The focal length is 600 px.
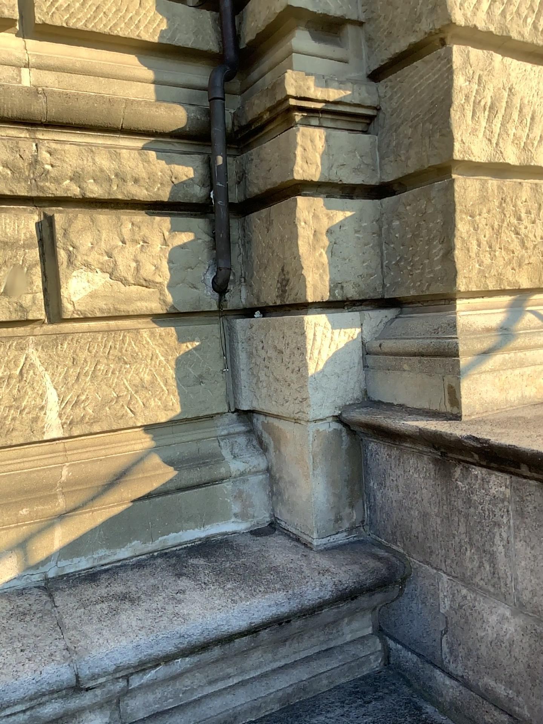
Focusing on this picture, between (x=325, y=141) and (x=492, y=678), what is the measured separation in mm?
2209

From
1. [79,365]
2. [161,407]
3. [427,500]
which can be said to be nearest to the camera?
[427,500]

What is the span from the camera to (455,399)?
7.38 feet

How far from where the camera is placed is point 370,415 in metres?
2.47

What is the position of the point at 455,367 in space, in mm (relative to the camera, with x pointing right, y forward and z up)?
(699, 2266, -51)

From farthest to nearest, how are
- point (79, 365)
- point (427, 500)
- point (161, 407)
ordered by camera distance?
point (161, 407) > point (79, 365) > point (427, 500)

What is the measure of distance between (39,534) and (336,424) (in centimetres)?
130

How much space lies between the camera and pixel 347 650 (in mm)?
2598

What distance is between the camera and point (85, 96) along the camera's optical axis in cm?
256

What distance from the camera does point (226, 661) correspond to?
236cm

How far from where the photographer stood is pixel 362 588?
243 centimetres

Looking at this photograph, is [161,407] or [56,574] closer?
[56,574]

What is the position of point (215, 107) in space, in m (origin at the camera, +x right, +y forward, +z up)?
(-0.27, 2.89, 1.19)

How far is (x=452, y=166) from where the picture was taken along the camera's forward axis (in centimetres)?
234

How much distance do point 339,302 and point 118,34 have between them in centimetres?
160

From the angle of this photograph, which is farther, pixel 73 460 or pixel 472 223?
pixel 73 460

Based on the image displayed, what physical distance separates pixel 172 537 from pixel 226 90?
219 centimetres

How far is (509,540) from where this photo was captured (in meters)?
2.03

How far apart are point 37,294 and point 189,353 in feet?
2.38

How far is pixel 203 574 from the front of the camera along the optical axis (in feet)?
7.87

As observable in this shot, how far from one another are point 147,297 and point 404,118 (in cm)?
135

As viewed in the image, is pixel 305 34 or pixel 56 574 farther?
pixel 305 34

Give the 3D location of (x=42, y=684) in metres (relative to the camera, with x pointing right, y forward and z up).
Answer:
(-0.70, 1.83, -1.01)
